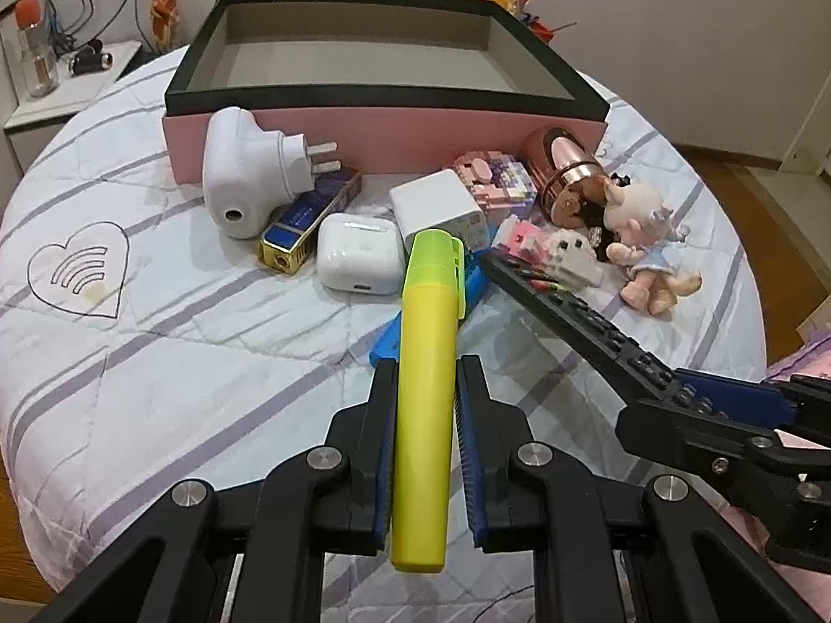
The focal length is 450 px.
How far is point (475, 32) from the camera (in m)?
0.435
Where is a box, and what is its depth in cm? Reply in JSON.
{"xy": [387, 99], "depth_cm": 23.6}
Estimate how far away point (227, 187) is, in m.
0.189
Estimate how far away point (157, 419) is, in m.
0.144
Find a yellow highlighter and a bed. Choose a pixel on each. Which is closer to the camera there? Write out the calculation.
Yellow highlighter: pixel (427, 395), depth ≈ 10.3 cm
Bed: pixel (144, 359), depth ≈ 15.9 cm
Compare the depths: 10.3 < 15.9
Closer to the camera: yellow highlighter
